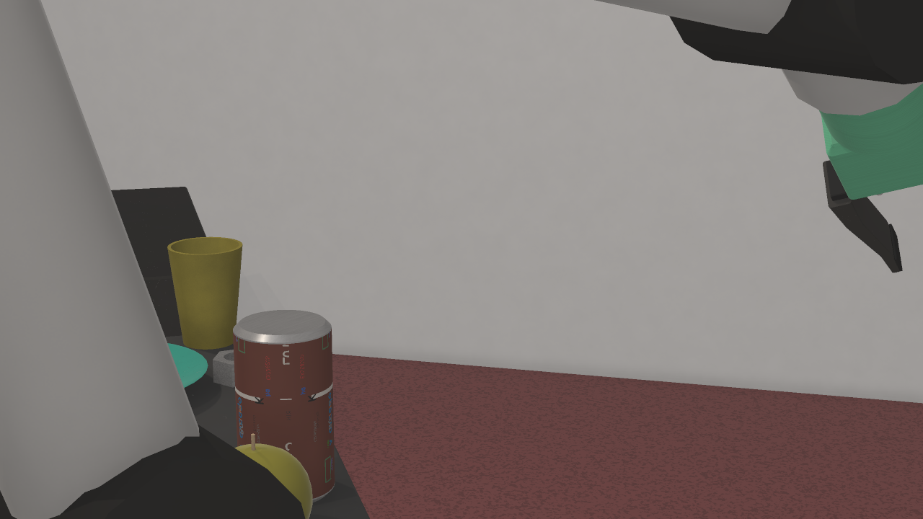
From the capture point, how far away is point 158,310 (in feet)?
7.957

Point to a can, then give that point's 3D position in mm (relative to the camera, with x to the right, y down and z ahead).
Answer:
(288, 388), at (-114, 85, 932)

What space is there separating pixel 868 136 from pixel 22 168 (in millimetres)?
411

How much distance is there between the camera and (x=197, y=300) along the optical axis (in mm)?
1269

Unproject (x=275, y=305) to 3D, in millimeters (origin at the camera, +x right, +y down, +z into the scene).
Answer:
(-508, 125, 3877)

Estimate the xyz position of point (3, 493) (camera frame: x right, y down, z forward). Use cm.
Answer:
(-16.7, 8.6, 51.8)

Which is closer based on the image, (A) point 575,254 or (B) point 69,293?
(B) point 69,293

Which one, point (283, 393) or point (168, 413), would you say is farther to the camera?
point (283, 393)

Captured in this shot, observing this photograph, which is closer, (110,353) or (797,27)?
(110,353)

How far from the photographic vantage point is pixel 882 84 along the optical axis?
0.636m

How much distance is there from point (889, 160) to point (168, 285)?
184.4 cm

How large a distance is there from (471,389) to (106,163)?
120.3 cm

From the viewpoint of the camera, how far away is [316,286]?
12.578 ft

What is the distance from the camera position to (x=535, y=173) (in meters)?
3.609

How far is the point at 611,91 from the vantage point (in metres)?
3.511

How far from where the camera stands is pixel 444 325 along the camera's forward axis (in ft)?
12.373

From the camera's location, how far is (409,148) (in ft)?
12.053

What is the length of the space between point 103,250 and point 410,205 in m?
3.231
